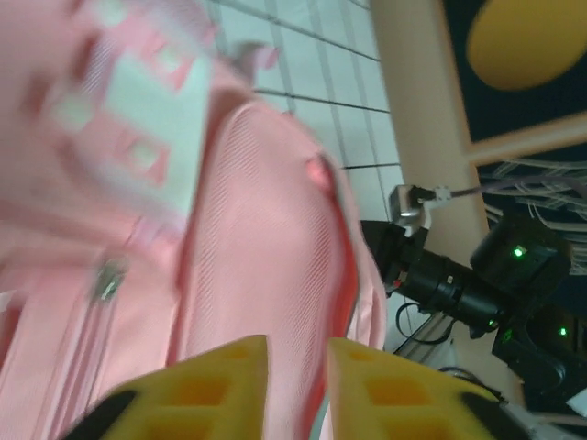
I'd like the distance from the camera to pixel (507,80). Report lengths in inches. Approximately 25.0 in
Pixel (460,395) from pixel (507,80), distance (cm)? Approximately 72.7 cm
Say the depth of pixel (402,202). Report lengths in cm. Approximately 41.0 cm
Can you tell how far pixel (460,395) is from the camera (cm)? Approximately 6.3 cm
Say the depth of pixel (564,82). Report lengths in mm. Approximately 587 mm
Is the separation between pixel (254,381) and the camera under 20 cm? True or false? True
